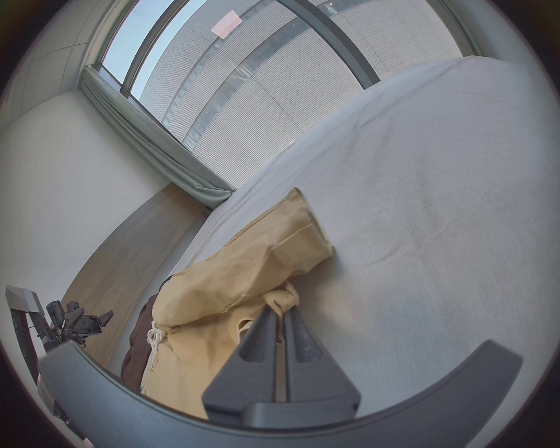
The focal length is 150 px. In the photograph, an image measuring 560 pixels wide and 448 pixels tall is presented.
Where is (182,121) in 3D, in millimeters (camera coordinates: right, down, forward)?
(-791, -834, 947)

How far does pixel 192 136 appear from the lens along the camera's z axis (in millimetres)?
1018

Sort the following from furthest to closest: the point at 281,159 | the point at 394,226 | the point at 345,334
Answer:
the point at 281,159, the point at 394,226, the point at 345,334

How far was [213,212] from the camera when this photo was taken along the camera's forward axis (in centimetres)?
114.5

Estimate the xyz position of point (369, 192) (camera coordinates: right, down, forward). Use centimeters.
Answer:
(9.0, -3.3, 13.7)

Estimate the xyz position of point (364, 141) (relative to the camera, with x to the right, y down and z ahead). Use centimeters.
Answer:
(14.3, -13.9, 21.3)

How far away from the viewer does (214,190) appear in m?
1.126

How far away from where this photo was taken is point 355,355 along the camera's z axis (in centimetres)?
6.0

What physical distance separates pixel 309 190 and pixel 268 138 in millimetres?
962

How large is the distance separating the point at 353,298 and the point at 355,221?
0.223 feet

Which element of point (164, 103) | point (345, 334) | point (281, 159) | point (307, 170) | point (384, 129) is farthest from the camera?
point (164, 103)

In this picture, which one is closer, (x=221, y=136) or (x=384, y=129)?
(x=384, y=129)

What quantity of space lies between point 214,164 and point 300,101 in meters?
0.808

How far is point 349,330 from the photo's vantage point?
7.3 cm

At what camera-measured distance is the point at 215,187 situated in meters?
1.155

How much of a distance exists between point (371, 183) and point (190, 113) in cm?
137.9

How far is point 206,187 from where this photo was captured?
112.7 centimetres

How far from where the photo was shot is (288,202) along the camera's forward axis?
0.242m

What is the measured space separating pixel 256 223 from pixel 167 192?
3.874 ft

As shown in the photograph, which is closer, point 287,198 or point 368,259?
point 368,259

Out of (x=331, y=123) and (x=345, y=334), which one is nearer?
(x=345, y=334)

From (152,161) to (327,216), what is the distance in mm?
1417

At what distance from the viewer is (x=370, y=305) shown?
0.246 ft
